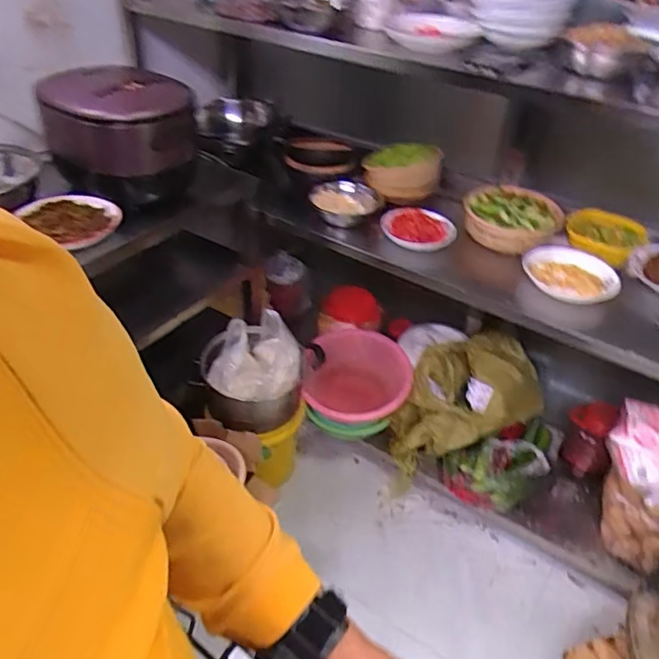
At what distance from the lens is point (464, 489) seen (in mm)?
1508

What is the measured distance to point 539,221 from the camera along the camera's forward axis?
52.08 inches

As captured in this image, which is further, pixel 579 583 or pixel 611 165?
pixel 579 583

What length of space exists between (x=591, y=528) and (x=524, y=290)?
2.125 feet

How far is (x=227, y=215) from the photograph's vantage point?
60.04 inches

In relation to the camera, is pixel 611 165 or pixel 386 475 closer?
pixel 611 165

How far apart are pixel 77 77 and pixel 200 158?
0.357 m

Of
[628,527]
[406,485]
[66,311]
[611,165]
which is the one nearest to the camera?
[66,311]

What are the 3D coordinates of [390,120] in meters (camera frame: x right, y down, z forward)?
(0.151, -0.519, 1.433)

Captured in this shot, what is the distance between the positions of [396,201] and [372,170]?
103mm

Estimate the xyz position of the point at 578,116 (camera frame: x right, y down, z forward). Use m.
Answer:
(0.407, -0.347, 0.940)

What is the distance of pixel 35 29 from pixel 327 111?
2.405ft

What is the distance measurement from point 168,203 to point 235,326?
36.1cm

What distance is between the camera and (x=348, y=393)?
171.0cm

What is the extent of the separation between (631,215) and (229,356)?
3.148 feet

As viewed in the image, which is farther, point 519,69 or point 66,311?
point 519,69

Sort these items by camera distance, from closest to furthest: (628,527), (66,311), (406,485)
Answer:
(66,311)
(628,527)
(406,485)

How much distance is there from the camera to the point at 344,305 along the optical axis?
1.798 m

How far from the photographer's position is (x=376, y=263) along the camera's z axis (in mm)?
1356

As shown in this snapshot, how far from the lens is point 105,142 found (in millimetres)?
1138

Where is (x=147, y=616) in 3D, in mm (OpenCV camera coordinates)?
(-72, 114, 228)

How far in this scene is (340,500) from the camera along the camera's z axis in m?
1.699

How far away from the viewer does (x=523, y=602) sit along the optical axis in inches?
57.98
